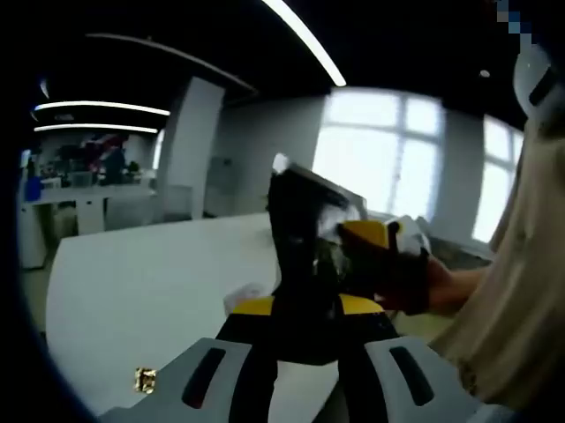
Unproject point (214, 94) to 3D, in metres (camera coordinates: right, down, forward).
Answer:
(-1.293, -1.858, 2.183)

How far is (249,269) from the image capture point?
702 mm

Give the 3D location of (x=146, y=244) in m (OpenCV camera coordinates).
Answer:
(-0.705, 0.127, 0.642)

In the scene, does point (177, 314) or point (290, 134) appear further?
point (290, 134)

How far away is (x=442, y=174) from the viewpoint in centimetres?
173.9

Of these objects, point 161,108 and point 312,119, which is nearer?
point 312,119

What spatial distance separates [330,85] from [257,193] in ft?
6.541

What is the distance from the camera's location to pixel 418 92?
1688 millimetres

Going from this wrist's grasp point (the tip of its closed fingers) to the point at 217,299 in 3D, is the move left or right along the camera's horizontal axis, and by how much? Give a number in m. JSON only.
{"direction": "left", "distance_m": 0.243}

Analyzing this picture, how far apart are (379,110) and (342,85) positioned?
0.590 meters

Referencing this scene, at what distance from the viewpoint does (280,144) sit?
8.605 feet

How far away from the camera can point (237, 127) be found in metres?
2.932

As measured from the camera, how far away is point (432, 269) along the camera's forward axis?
19.5cm

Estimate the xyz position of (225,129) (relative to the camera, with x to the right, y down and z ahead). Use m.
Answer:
(-1.397, -1.631, 3.045)

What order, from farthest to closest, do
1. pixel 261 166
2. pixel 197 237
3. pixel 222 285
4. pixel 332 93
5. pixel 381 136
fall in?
pixel 261 166 → pixel 332 93 → pixel 381 136 → pixel 197 237 → pixel 222 285

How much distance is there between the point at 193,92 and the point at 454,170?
3.579 metres

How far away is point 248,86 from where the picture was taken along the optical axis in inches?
95.30

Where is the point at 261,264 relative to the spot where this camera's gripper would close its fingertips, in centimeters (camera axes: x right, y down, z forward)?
(-15.9, 15.2, 63.7)

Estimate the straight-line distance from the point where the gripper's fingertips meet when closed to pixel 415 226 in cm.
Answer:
19.6

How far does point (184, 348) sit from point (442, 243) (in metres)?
2.475

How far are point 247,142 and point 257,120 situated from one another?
1.344ft

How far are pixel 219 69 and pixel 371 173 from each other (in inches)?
101.05

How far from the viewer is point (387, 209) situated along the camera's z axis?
83.03 inches

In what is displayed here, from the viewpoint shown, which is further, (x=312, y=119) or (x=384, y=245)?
(x=312, y=119)

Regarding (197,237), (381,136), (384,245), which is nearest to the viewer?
(384,245)

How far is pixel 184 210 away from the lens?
174.8cm

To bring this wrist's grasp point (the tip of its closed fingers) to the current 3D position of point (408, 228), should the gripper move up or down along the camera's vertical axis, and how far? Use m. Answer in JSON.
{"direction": "up", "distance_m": 0.034}
